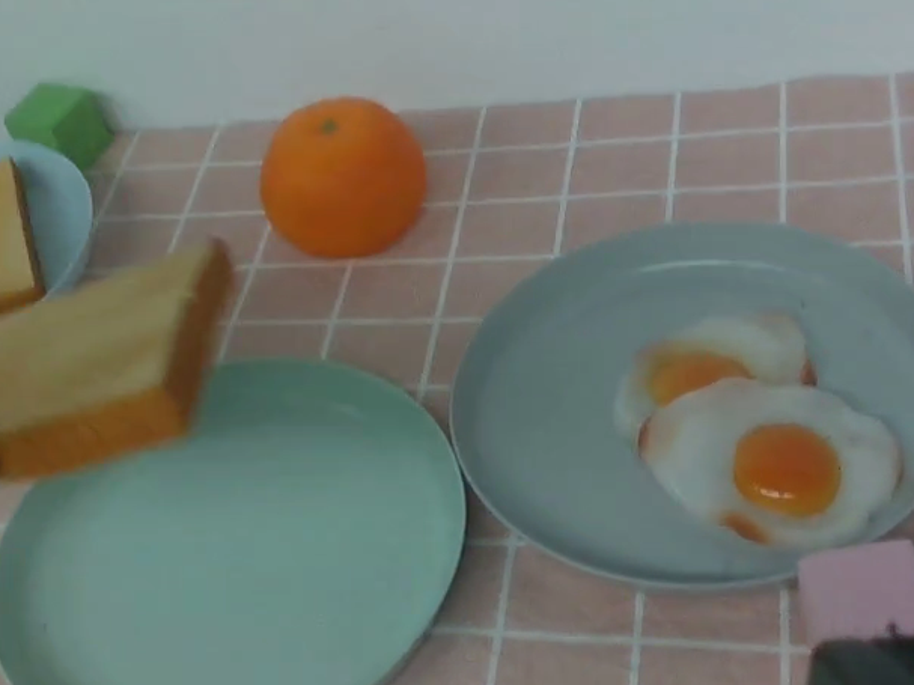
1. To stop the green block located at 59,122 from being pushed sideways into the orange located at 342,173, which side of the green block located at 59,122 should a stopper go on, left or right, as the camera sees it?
Right.
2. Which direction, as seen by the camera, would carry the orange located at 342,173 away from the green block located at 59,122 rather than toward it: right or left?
Right.
